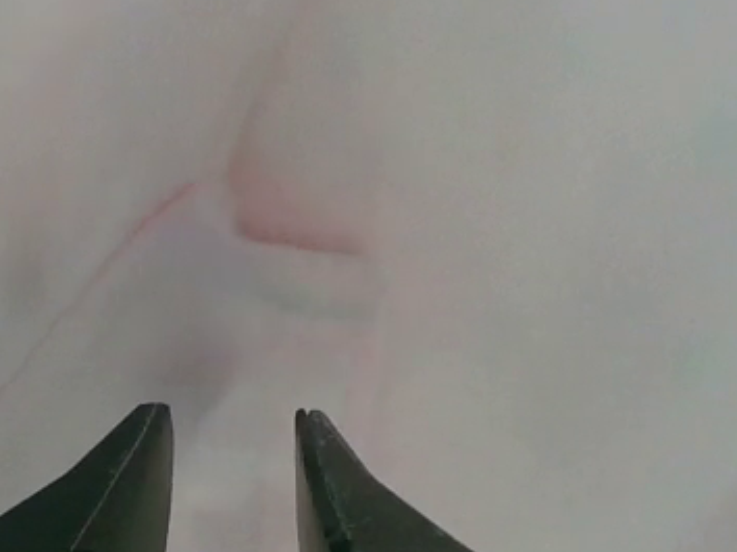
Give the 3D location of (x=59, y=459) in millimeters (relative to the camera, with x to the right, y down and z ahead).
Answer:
(-75, 44, 188)

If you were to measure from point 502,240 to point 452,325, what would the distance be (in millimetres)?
24

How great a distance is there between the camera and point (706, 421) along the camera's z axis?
0.746 feet

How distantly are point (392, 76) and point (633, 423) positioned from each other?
114 mm

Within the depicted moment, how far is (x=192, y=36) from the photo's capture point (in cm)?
16.4

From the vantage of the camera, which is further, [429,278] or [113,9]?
[429,278]

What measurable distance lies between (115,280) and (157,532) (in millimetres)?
67

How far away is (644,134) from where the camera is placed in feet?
0.638

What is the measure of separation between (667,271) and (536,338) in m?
0.036

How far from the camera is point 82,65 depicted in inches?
6.31

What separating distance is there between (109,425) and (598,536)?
0.454 feet

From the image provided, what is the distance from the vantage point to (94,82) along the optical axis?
16.2cm

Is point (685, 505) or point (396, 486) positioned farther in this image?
point (685, 505)

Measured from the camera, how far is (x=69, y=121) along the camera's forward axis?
6.43 inches

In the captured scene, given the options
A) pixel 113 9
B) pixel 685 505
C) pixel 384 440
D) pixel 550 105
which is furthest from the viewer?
pixel 685 505

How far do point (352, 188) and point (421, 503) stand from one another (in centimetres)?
8.8

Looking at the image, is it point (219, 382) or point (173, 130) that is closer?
point (173, 130)

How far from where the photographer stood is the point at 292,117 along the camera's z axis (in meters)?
0.174

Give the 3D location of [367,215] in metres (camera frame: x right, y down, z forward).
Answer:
(-0.001, -0.014, 0.185)

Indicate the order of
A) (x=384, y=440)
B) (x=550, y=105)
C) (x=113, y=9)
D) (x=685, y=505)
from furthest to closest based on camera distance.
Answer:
(x=685, y=505) > (x=384, y=440) > (x=550, y=105) > (x=113, y=9)

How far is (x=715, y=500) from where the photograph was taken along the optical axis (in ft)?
0.780

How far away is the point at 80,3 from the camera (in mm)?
156

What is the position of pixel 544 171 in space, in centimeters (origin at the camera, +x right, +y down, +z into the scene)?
(4.0, -2.4, 19.2)
